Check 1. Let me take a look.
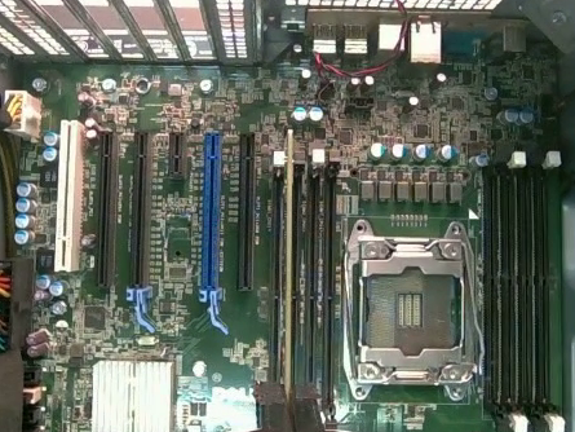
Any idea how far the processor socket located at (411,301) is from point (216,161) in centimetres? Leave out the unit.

13.9

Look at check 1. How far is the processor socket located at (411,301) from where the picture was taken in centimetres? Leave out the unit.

29.9

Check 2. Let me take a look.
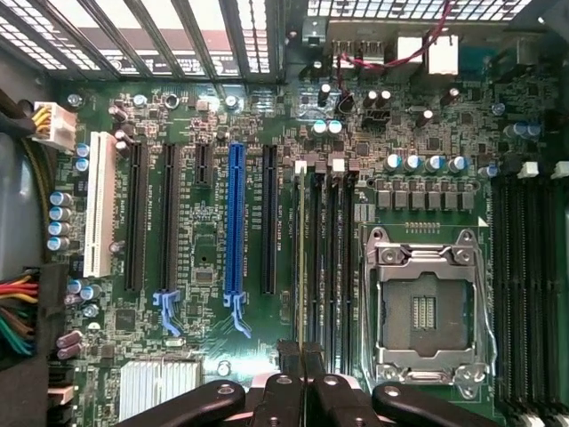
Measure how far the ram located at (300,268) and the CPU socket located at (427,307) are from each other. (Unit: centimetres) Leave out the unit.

8.2

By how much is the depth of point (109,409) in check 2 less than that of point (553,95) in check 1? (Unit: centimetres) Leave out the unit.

10.2

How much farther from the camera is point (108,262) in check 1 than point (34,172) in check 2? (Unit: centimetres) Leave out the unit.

7.9

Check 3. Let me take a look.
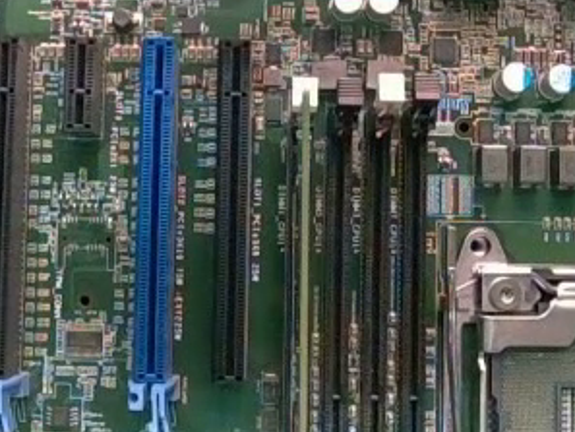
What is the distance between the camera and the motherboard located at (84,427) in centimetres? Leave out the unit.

20.4

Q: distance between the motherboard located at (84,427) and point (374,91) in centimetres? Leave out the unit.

11.9

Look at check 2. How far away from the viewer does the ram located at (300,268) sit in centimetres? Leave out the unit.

20.7

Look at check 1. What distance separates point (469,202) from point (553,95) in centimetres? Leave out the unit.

8.4

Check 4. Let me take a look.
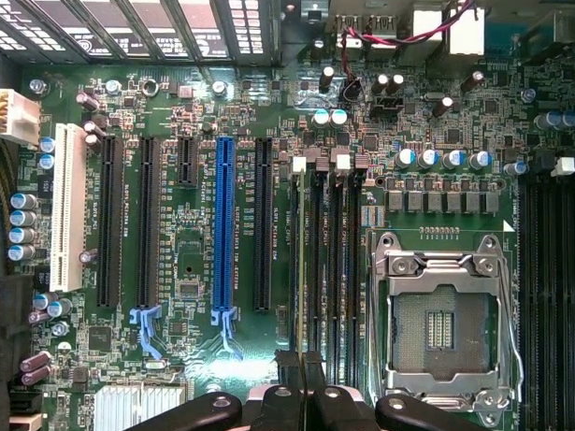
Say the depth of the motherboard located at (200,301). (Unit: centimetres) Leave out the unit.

19.6

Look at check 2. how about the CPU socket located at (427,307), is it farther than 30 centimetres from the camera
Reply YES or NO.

NO.

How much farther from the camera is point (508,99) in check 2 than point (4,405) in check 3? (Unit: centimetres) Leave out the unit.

3.2

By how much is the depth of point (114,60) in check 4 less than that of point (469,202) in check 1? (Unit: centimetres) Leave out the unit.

10.7

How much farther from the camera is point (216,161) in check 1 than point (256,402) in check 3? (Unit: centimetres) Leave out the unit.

8.5

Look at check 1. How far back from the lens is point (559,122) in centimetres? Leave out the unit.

31.0

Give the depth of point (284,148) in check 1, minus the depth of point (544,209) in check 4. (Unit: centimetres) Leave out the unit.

10.2

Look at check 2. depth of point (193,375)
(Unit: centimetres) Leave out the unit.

20.5

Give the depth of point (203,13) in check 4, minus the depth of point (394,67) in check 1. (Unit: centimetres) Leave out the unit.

-14.9

